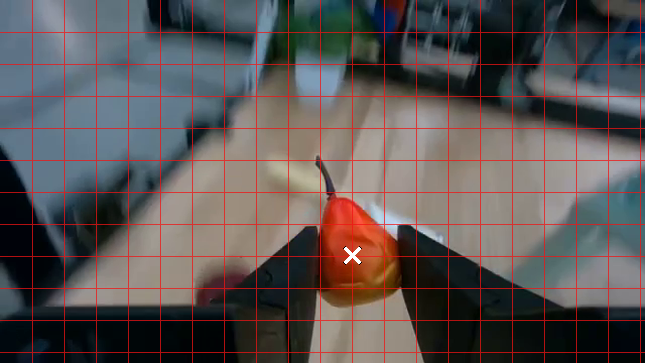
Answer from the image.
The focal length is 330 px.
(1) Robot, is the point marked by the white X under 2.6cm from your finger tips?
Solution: Yep
